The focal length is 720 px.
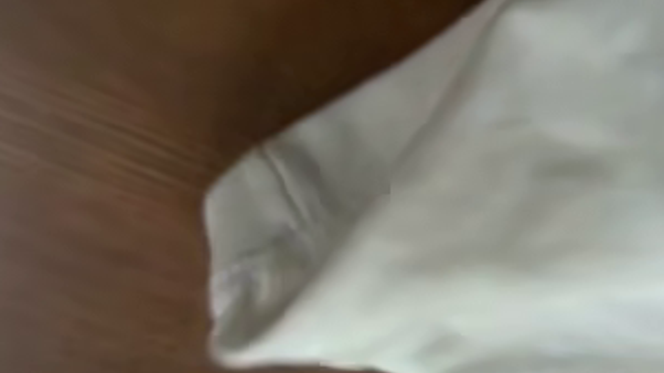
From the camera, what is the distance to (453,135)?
5.96 inches

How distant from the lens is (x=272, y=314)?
16.6 centimetres

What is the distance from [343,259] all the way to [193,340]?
42mm

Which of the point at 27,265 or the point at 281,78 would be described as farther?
the point at 27,265

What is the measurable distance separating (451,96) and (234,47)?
1.77 inches

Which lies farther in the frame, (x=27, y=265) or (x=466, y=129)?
(x=27, y=265)

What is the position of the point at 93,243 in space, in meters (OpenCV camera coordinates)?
(-0.051, 0.012, 0.168)

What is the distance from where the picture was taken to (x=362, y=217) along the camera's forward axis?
159mm

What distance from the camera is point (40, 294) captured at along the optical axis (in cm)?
17.4

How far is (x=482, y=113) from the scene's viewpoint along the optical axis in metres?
0.149

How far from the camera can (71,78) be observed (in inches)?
6.12

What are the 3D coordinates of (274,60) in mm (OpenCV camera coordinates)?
(-11, -26, 150)

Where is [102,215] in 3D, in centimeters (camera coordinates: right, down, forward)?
(-4.8, 0.6, 16.6)

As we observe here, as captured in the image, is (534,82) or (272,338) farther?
(272,338)

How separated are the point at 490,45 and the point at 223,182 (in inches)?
2.52

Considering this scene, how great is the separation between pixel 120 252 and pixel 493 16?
0.096m

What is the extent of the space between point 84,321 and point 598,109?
125 millimetres

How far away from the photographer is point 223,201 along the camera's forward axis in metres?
0.162

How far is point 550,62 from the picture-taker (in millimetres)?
145

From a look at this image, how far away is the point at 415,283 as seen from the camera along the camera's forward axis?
161 mm

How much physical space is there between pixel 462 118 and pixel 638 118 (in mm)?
39
